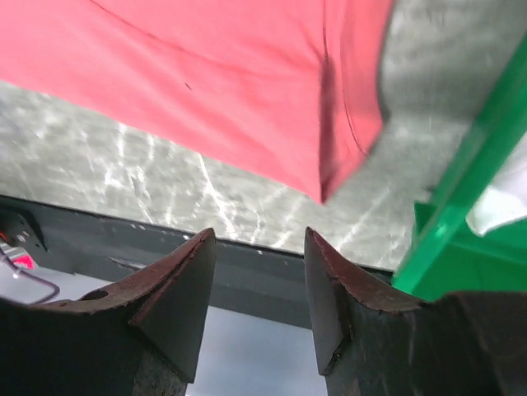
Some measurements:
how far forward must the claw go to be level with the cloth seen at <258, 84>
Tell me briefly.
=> Roughly 4.3 inches ahead of the tips.
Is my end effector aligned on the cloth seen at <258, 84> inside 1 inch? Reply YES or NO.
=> YES
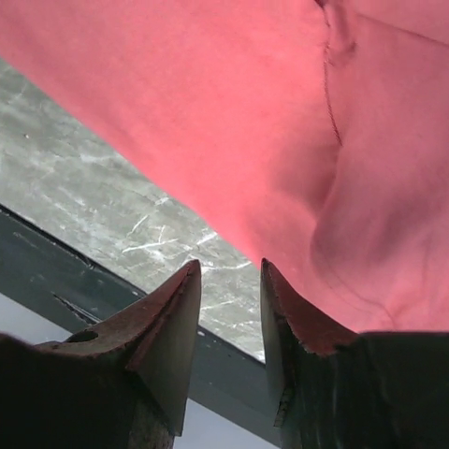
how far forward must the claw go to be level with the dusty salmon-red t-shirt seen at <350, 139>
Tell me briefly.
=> Roughly 2.1 inches ahead of the tips.
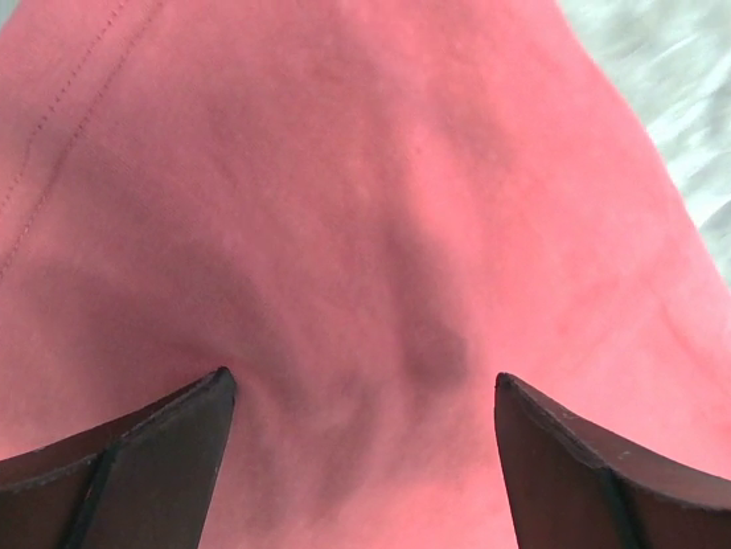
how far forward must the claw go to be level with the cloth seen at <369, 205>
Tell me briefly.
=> Roughly 1.5 inches ahead of the tips.
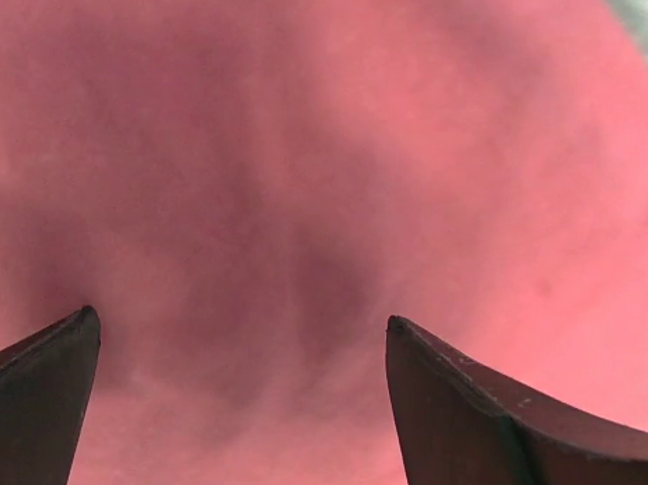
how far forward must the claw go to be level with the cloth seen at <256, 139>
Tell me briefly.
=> Roughly 1.4 inches ahead of the tips.
